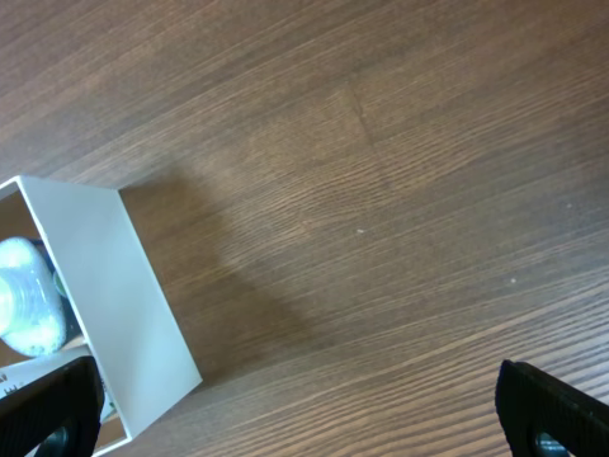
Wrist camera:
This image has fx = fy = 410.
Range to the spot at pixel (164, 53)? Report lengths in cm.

36.0 centimetres.

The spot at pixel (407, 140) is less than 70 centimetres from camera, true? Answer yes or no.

Yes.

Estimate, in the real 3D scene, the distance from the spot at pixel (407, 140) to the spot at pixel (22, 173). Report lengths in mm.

353 millimetres.

